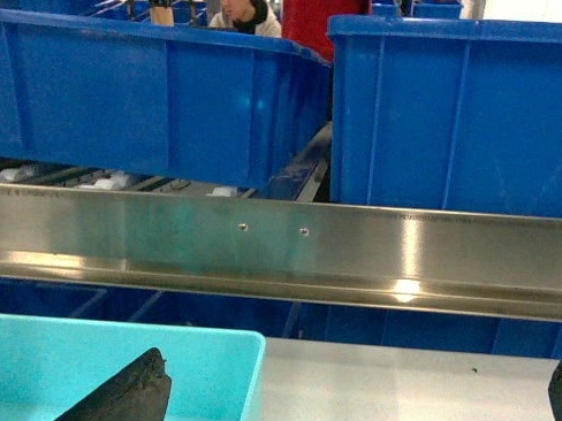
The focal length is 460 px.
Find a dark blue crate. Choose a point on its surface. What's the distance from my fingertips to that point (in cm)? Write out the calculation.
Where the fingertips would meet: pixel (357, 365), depth: about 10.1 cm
Dark blue crate: pixel (530, 119), depth: about 36.8 cm
Ahead = object depth - fingertip depth = 36.8 - 10.1 = 26.7 cm
Right of the fingertips: about 16.3 cm
Down from the fingertips: about -13.8 cm
Straight-line distance = sqrt(ahead^2 + right^2 + down^2) = sqrt(26.7^2 + 16.3^2 + (-13.8)^2) = 34.2 cm
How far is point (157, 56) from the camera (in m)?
0.52
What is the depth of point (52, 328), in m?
0.37
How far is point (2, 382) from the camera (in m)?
0.41
